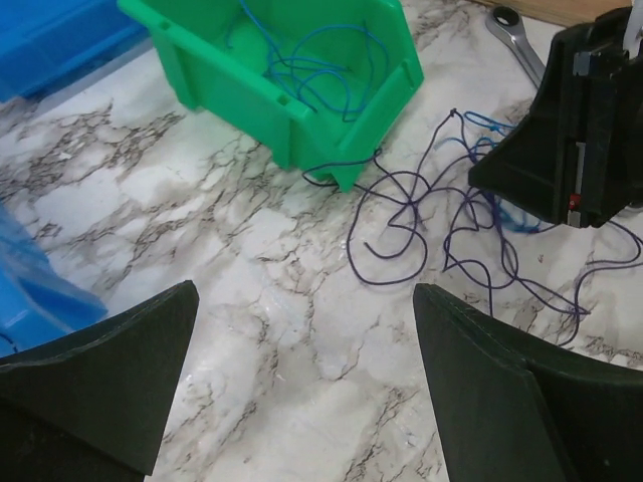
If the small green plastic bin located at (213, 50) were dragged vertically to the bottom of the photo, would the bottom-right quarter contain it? no
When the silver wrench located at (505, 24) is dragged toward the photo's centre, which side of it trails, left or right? right
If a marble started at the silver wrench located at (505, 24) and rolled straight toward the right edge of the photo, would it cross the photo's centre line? no
